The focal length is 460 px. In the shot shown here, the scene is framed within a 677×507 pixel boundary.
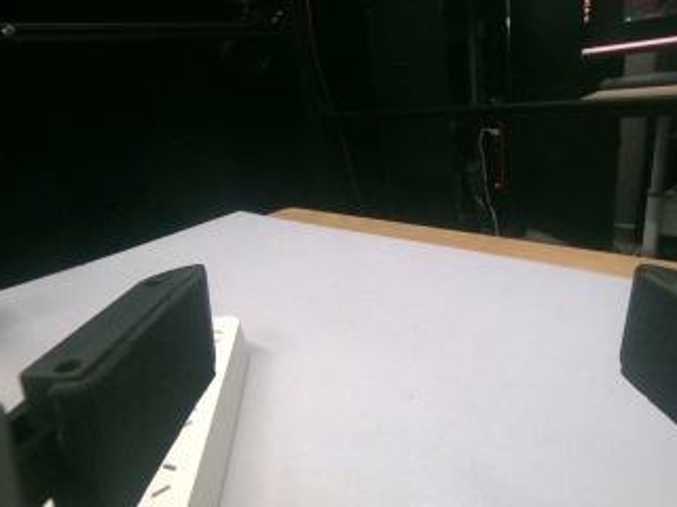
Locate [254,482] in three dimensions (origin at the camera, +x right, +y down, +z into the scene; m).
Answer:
(-0.044, 0.121, 0.245)

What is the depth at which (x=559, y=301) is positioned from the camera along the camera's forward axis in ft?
1.244

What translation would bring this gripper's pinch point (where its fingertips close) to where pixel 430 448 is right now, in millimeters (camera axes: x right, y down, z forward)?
(34, 100, 136)

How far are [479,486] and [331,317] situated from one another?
207 millimetres

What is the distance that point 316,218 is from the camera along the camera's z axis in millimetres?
761

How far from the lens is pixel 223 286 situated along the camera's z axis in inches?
19.85

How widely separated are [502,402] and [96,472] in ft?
0.847

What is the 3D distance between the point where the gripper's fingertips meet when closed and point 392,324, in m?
0.275

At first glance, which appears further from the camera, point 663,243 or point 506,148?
point 506,148

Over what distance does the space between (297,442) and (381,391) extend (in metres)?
0.064

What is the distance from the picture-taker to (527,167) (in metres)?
1.990

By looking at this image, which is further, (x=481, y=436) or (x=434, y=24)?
(x=434, y=24)

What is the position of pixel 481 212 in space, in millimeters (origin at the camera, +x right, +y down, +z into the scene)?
(658, -190, 2076)

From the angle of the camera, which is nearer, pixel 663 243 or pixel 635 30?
pixel 635 30

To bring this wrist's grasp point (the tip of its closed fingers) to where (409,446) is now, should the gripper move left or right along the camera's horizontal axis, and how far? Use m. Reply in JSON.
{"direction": "right", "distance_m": 0.023}

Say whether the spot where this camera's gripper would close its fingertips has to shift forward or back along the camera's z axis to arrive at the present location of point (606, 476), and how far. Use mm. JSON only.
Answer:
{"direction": "forward", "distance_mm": 103}

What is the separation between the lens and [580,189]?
1831 millimetres

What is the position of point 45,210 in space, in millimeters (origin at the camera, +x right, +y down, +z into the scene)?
(-538, -80, 879)

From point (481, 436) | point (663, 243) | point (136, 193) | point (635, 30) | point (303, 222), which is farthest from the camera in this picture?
point (663, 243)

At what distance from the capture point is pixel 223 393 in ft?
0.906

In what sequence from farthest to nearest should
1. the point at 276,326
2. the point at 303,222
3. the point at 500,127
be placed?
1. the point at 500,127
2. the point at 303,222
3. the point at 276,326

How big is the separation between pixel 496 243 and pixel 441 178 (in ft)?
3.946

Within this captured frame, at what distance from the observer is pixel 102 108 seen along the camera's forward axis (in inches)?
37.72

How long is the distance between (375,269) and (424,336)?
0.485 ft

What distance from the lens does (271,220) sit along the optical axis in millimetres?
739

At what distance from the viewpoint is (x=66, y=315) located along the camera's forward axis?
18.98 inches

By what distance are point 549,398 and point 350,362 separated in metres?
0.137
